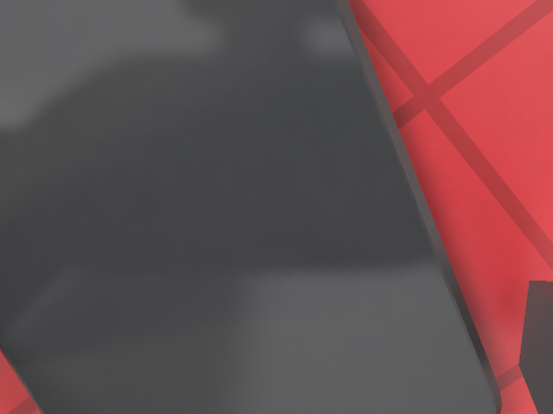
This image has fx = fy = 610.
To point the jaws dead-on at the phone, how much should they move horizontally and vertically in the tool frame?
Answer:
Left 1.1 cm; up 3.3 cm
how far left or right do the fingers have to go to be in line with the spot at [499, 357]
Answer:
Right 4.5 cm
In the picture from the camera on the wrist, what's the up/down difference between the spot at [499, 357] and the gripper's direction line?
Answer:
Down 1.1 cm
